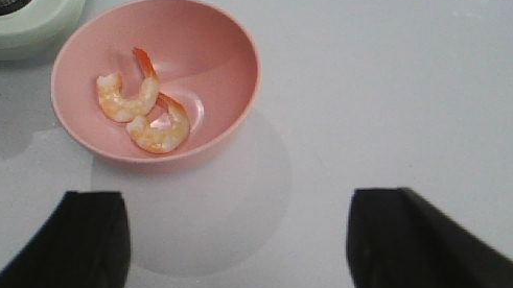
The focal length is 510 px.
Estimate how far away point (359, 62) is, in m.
0.407
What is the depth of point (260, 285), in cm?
30.9
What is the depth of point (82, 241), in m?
0.090
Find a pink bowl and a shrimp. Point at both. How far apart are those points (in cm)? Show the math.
Pink bowl: pixel (203, 53), depth ≈ 38.5 cm
Shrimp: pixel (157, 140), depth ≈ 35.5 cm
Offset in the image plane ≈ 6.9 cm
Depth offset = 38.5 - 35.5 = 3.0 cm
Total distance = √(offset in the image plane² + depth offset²) = √(6.9² + 3.0²) = 7.5 cm
